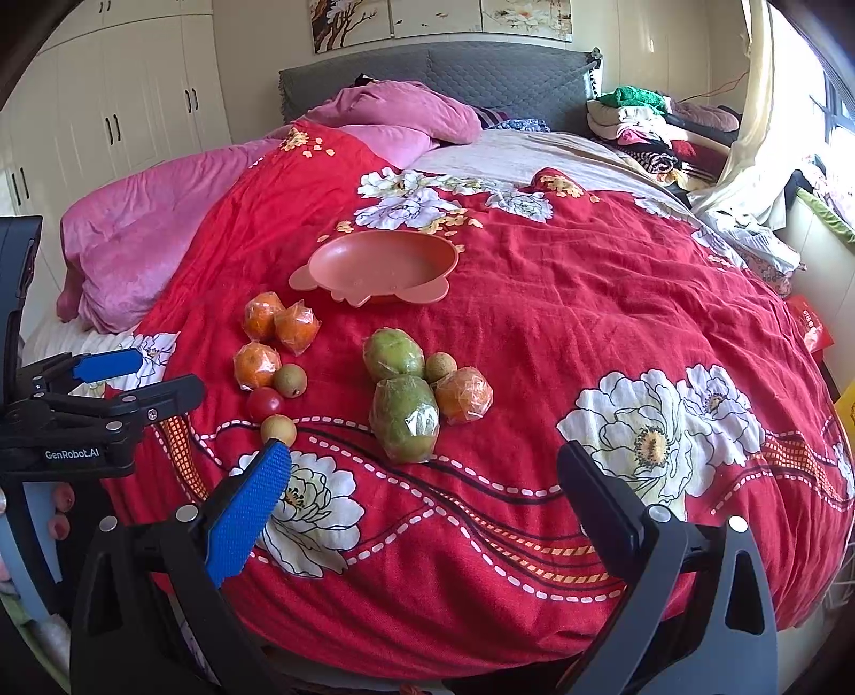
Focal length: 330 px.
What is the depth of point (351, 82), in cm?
153.9
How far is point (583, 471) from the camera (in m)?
0.085
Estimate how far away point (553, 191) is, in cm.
46.0
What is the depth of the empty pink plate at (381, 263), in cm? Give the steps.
Physical size ≈ 16.6 cm
Edge pixels: (295, 272), (457, 264)
Size in the image = √((457 - 295)² + (272 - 264)²) = 162 px
Distance = focal length · physical size / size in the image = 330 · 16.6 / 162 = 33.8 cm
